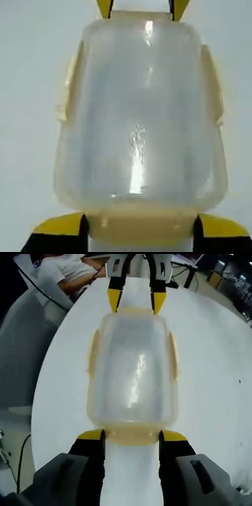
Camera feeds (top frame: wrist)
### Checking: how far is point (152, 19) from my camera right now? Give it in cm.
17.7 cm, roughly.

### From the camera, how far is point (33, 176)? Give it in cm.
Roughly 21.9 cm.

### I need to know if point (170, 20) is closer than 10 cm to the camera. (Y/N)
N

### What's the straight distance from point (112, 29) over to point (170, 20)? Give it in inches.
Straight line: 2.1 in.

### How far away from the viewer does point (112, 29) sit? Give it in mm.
The camera is 177 mm from point (112, 29).

